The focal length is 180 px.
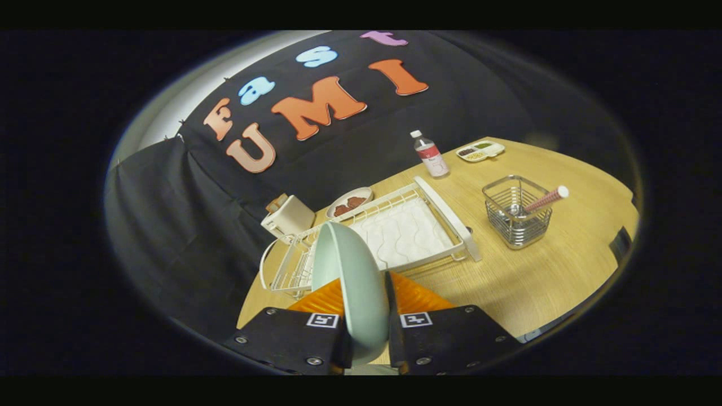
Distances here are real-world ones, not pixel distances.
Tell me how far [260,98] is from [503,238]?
1.022m

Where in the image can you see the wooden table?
(535, 281)

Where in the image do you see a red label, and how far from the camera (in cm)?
(432, 154), 46.1 cm

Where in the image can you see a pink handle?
(545,198)

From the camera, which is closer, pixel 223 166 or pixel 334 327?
pixel 334 327

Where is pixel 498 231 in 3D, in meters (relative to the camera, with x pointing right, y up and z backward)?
(0.211, -0.038, -0.237)

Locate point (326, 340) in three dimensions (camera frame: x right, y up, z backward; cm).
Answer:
(-1.5, -5.8, -5.3)

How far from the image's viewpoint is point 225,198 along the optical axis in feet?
2.729

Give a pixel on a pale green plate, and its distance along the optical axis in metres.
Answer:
[352,281], 0.092 metres

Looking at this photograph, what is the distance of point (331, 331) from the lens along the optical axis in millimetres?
60

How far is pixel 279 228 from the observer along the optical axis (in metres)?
0.590

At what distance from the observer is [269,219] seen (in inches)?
22.86

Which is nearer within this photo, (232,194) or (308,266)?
(308,266)

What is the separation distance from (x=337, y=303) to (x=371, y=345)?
0.035 m

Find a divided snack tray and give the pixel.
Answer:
(480, 151)

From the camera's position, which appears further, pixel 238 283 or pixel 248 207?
pixel 248 207

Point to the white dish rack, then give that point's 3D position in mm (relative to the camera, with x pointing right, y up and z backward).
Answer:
[406,230], at (87, -50, -386)

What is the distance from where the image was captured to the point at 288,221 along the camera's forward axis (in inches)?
23.62

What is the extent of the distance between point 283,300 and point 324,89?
33.62 inches

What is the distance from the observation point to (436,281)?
9.90 inches

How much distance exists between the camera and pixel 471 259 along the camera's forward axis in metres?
0.245

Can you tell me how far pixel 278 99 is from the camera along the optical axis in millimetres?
604

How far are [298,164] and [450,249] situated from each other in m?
0.751
